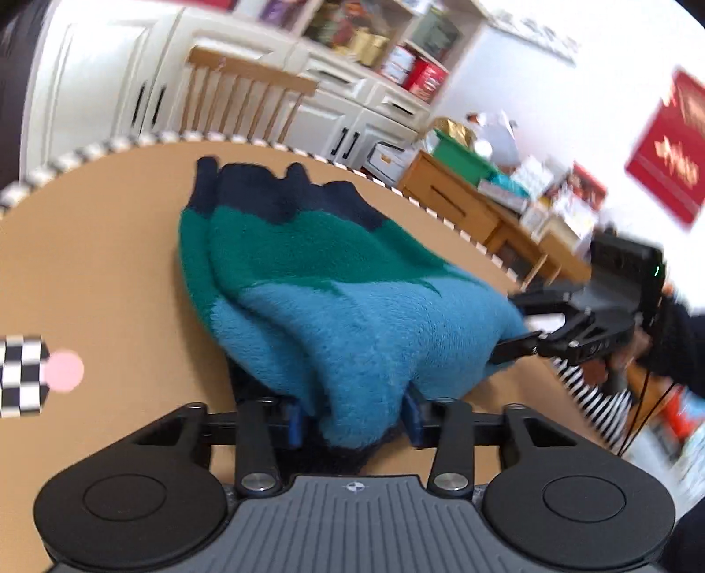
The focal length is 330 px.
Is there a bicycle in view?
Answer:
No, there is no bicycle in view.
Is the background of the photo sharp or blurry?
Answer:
The background is blurry.
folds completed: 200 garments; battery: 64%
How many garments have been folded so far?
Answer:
200 garments
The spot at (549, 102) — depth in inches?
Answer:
43.5
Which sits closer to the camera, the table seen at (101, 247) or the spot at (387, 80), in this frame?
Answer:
table seen at (101, 247)
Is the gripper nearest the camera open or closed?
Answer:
It is open, with its two fingers apart.
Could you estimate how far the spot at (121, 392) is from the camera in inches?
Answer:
4.5
